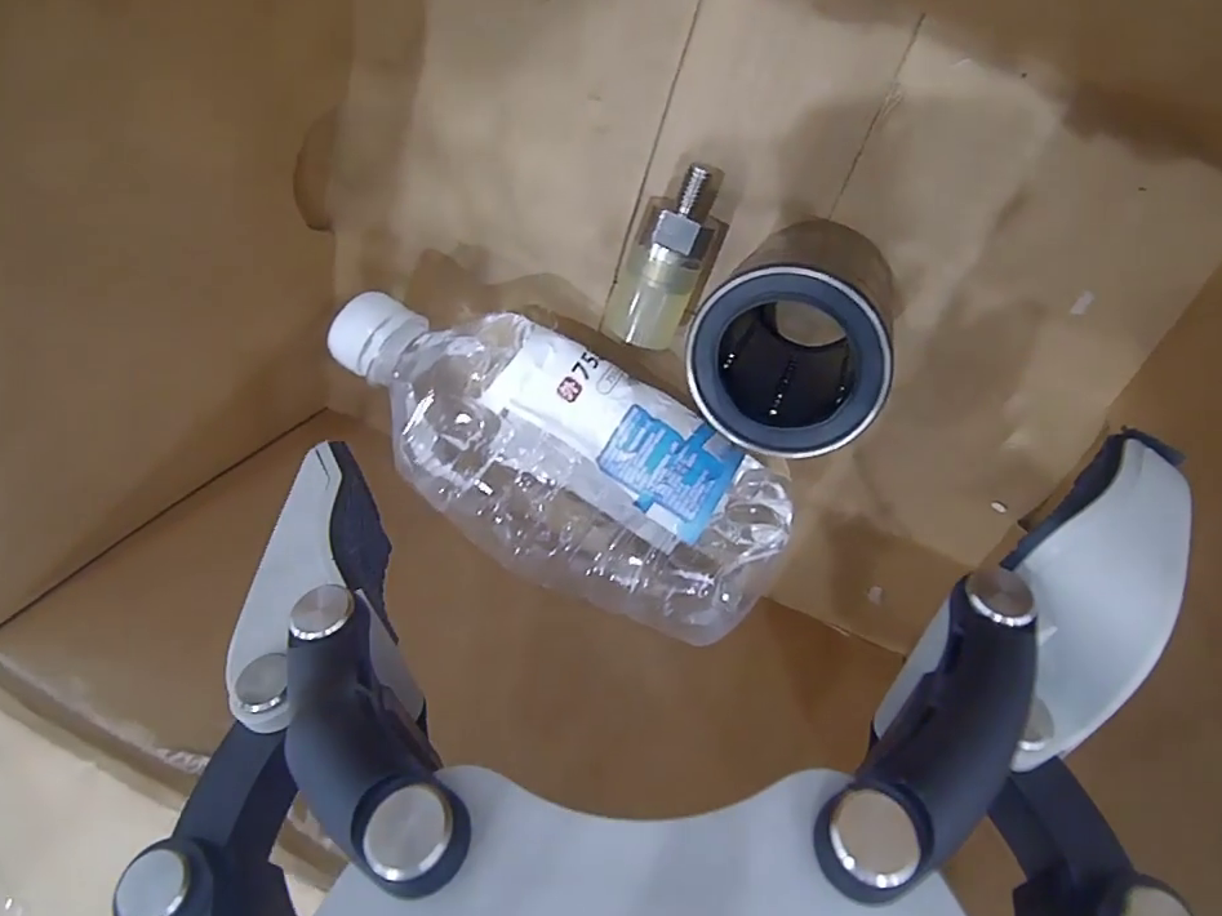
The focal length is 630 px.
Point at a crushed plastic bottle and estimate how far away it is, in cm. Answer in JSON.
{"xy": [589, 480], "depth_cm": 22.3}
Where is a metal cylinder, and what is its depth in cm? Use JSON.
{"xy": [772, 385], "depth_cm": 17.7}
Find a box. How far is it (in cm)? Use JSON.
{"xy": [192, 58], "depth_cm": 16.1}
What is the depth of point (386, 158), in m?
0.236
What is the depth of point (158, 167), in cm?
16.6
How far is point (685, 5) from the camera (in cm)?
18.8
